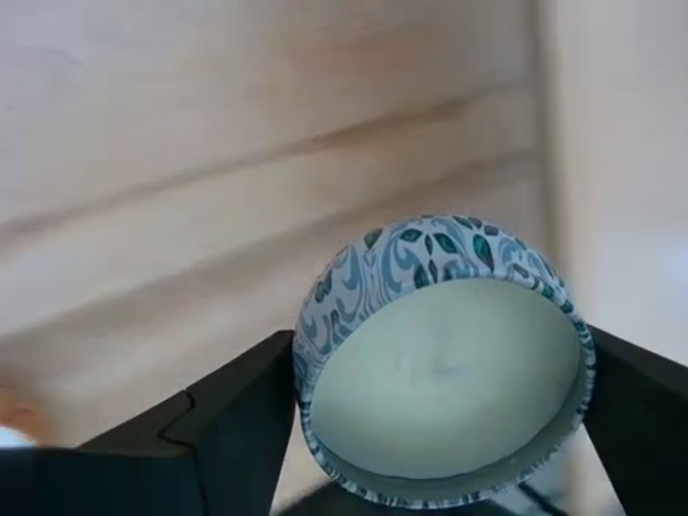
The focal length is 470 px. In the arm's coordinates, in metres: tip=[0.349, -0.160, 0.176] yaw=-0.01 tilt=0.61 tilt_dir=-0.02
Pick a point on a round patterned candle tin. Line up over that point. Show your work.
Round patterned candle tin: at (440, 357)
Where the gripper would land: (427, 343)
Error right in the picture ≈ -0.009 m, after correcting for the viewing angle (in raw pixels, the point is right of the landing spot)
Error up in the picture ≈ 0.007 m, after correcting for the viewing angle (in raw pixels, the point is below the landing spot)
Picture right, in the arm's axes = (cos(yaw), sin(yaw)) = (cos(-0.01), sin(-0.01)) = (1.000, -0.010)
Picture up, in the arm's axes = (-sin(yaw), cos(yaw)) = (0.010, 1.000)
Move = error right × picture right + error up × picture up = -0.009 × (1.000, -0.010) + 0.007 × (0.010, 1.000) = (-0.009, 0.007) m
Target = tip + move = (0.349, -0.160) + (-0.009, 0.007) = (0.340, -0.153) m
Distance to move = √((-0.009)² + 0.007²) = 0.011 m
Lined up before the move (within 0.02 m)? 0.011 < 0.02, so yes
